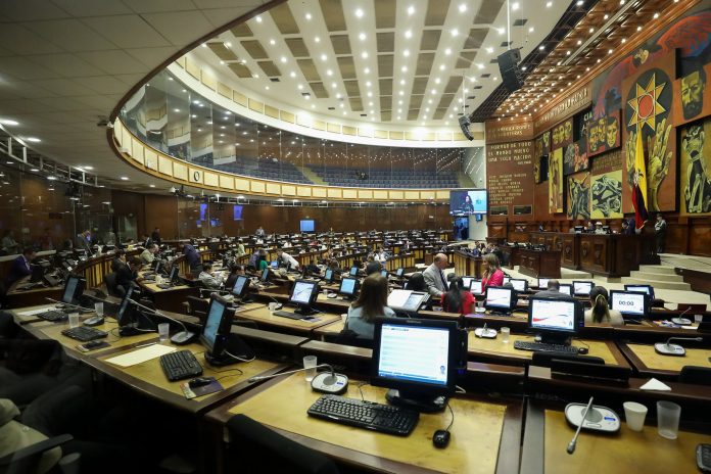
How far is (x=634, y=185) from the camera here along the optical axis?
10.9 metres

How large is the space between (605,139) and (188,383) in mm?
14793

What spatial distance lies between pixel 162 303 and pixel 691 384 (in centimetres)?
704

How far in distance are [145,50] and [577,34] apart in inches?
485

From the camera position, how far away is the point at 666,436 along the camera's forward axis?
1.64 meters

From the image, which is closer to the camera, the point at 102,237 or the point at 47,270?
the point at 47,270

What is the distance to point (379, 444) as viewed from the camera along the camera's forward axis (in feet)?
5.39

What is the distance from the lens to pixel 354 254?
1405cm

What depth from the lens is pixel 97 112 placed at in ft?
19.0

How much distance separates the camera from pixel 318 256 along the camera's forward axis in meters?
15.6

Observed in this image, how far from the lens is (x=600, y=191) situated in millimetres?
13180

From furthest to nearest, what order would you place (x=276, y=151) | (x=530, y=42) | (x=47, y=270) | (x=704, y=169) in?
(x=276, y=151)
(x=530, y=42)
(x=704, y=169)
(x=47, y=270)

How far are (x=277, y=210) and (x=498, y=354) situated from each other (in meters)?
20.5

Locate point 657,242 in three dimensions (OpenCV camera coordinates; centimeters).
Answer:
(802, 15, 978)

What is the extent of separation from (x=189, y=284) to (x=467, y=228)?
18776 mm

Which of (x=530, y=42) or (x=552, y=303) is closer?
(x=552, y=303)

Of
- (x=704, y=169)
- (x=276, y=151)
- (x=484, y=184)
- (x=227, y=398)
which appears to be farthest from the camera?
(x=276, y=151)

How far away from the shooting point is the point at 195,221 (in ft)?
60.1

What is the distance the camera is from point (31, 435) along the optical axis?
1.87m

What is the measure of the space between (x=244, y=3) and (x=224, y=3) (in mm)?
182

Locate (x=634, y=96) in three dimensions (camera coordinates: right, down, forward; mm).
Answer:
(8387, -4217, 11055)

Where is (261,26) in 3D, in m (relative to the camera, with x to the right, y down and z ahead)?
(-2.82, -6.29, 10.98)
